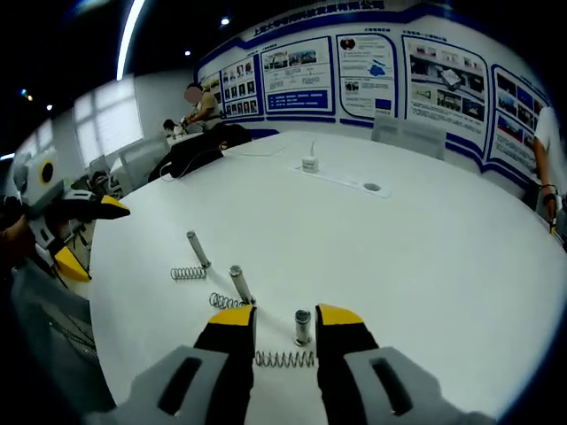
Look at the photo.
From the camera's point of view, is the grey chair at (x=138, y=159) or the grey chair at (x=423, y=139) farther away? The grey chair at (x=138, y=159) sits farther back.
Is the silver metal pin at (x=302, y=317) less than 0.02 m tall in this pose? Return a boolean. False
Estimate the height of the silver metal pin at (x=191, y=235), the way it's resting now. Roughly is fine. Its top is 0.06 m up.
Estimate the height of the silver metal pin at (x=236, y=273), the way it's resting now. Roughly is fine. It's 0.06 m tall.
